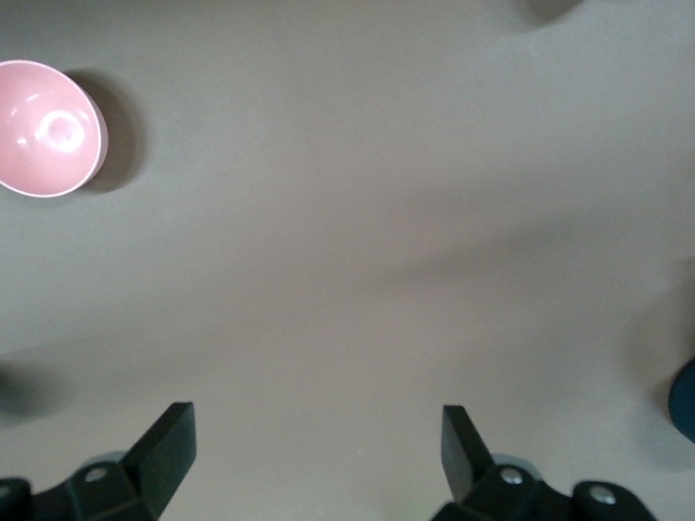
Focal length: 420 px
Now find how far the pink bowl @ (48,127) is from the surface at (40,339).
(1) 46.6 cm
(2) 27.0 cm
2
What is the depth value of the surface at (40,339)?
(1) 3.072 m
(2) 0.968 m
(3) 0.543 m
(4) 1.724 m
3
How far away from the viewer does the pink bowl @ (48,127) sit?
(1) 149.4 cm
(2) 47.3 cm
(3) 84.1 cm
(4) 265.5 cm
2
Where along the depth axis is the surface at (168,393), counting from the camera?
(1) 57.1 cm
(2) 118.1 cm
1
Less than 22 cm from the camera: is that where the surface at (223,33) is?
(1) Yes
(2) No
2
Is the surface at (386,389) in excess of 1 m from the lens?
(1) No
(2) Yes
1
